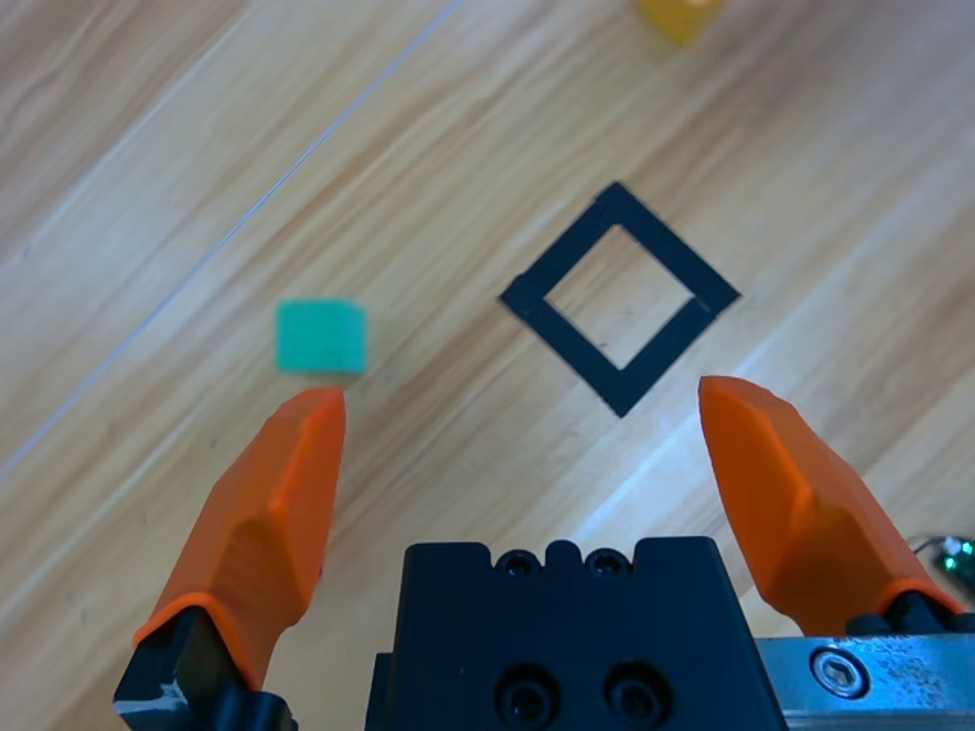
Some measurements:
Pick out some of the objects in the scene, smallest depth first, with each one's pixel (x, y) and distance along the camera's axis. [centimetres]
1. green cube: [313, 335], 33.2 cm
2. black square frame: [622, 390], 35.3 cm

